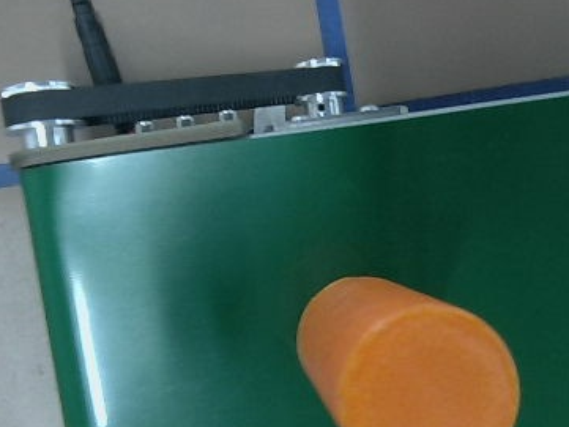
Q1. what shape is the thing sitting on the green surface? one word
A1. Cylinder

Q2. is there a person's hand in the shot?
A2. no, no hand visible

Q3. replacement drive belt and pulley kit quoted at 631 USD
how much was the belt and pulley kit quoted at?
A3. It was quoted at 631 USD.

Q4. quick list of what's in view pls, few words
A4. green conveyor, orange object, black drive belt, metal pulleys, blue tape, black cable

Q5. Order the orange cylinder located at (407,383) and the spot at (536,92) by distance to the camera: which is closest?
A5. the orange cylinder located at (407,383)

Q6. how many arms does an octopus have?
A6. eight arms

